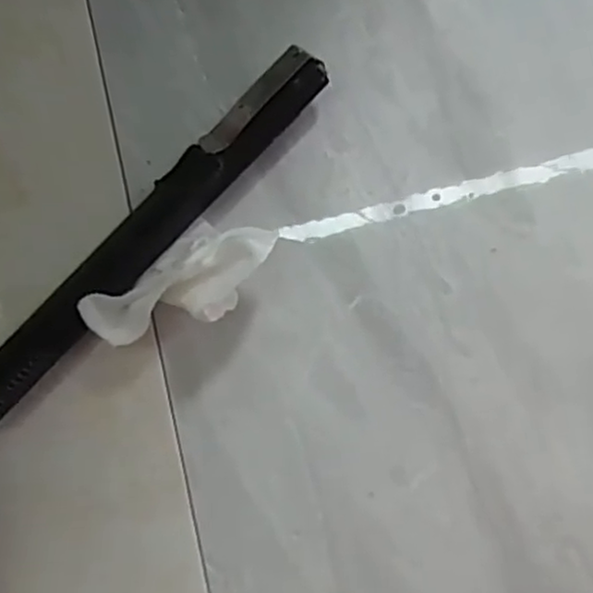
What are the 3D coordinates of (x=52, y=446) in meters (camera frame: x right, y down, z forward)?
(-0.063, 0.038, 0.193)

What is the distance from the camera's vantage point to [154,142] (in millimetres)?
190

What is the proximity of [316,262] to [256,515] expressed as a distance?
0.064 meters

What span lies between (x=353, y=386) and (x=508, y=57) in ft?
0.304

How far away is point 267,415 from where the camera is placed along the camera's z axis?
183 millimetres

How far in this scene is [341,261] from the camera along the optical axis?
180mm

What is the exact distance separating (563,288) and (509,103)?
0.049m

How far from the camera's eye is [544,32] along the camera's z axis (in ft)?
0.556

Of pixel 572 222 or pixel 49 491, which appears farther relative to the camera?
pixel 49 491

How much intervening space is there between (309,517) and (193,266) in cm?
6.9

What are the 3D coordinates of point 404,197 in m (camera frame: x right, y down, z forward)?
(0.028, -0.026, 0.177)

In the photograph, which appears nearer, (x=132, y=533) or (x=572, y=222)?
(x=572, y=222)

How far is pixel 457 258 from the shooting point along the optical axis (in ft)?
0.573

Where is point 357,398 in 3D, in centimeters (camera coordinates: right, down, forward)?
(1.6, 2.5, 17.9)

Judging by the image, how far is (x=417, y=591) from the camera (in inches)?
6.99

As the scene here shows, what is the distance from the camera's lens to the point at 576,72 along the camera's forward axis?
0.551ft

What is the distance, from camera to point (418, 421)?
0.578 ft

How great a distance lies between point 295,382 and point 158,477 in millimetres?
42

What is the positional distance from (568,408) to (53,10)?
0.172m

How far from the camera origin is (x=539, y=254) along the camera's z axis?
171 mm
